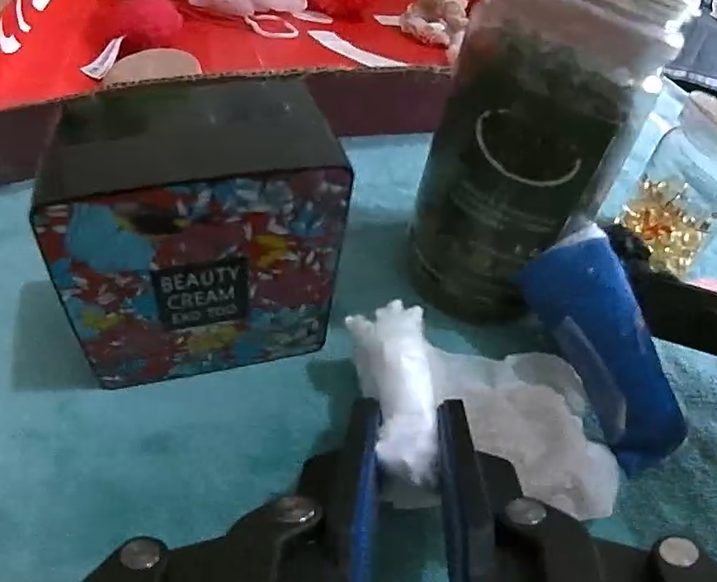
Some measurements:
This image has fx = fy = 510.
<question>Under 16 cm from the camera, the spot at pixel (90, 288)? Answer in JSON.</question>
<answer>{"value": true}</answer>
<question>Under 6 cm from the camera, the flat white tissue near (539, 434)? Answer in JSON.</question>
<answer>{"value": false}</answer>
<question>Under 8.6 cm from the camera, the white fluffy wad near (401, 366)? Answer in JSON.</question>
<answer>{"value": false}</answer>
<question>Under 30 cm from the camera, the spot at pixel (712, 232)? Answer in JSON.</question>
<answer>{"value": true}</answer>
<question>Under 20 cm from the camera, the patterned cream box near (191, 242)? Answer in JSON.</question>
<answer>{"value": true}</answer>
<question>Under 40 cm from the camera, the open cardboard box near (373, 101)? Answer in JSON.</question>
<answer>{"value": true}</answer>
